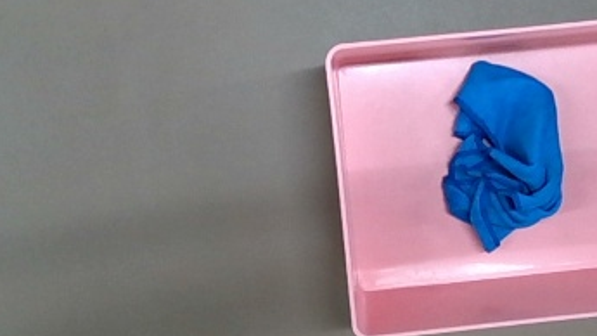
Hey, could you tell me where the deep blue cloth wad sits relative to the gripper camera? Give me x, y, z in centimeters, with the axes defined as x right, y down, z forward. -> (15.4, 0.4, 58.9)
